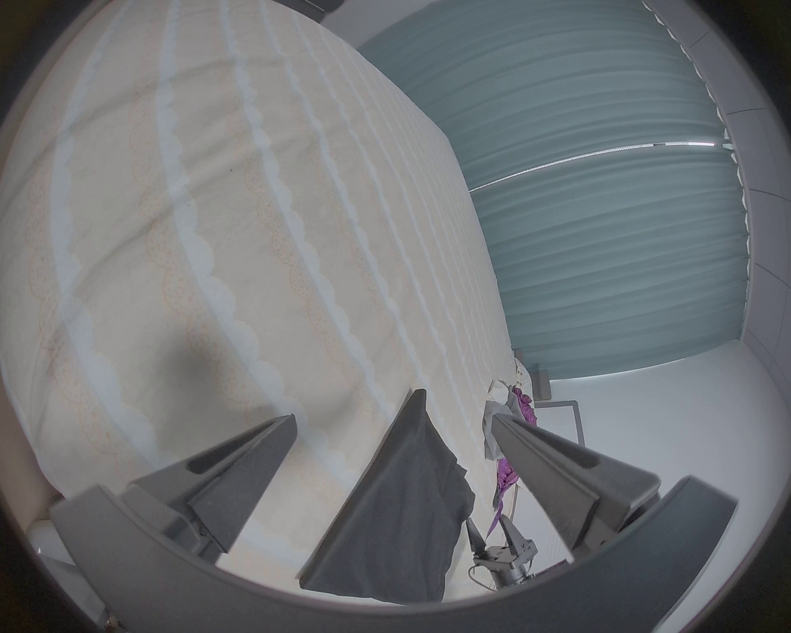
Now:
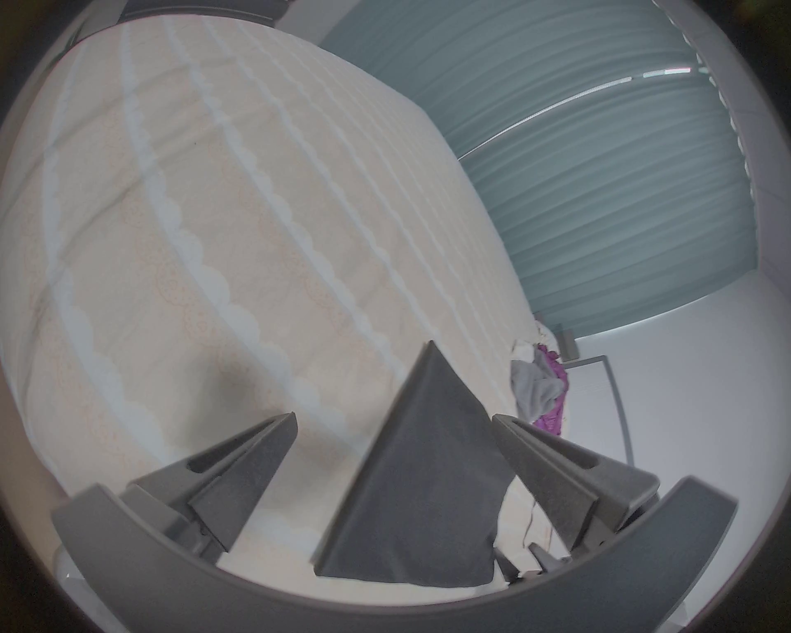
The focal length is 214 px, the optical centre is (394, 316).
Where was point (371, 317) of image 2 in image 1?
[376, 368]
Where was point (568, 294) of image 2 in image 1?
[549, 337]
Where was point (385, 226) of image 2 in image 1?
[398, 275]
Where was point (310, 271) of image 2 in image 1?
[330, 326]
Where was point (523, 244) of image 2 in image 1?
[515, 283]
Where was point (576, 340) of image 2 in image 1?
[550, 382]
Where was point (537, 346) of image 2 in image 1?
[512, 389]
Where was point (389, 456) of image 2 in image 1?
[376, 492]
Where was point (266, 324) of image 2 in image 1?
[289, 379]
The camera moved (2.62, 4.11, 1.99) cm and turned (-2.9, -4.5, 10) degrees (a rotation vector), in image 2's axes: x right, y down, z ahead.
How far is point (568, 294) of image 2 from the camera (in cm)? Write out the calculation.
Same point in image 1: (549, 337)
Lens distortion: too large to triangulate
Estimated depth ≈ 138.4 cm
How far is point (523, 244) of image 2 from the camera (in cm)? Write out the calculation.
Same point in image 1: (515, 283)
Lens distortion: too large to triangulate
Estimated depth ≈ 135.4 cm
